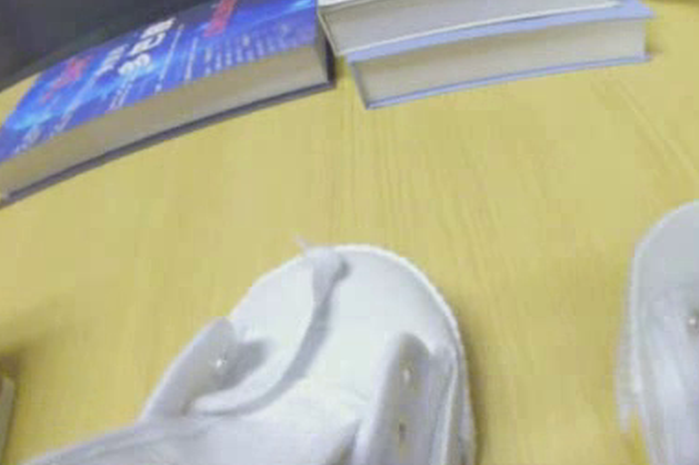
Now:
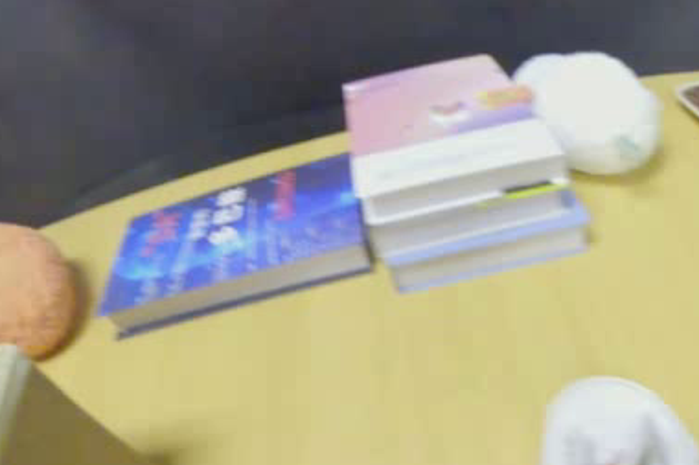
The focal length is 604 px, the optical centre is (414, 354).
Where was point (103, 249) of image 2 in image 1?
[5, 108]
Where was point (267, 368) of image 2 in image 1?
[163, 221]
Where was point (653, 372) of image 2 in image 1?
out of view
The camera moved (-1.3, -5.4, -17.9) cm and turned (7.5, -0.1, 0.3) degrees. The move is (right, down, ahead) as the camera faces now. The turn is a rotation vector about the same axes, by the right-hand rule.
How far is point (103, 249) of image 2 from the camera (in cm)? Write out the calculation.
Match in image 1: (5, 108)
Lens distortion: too large to triangulate
Estimated depth ≈ 68.9 cm
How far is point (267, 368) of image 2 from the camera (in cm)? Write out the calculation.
Match in image 1: (163, 221)
Lens distortion: too large to triangulate
Estimated depth ≈ 48.0 cm
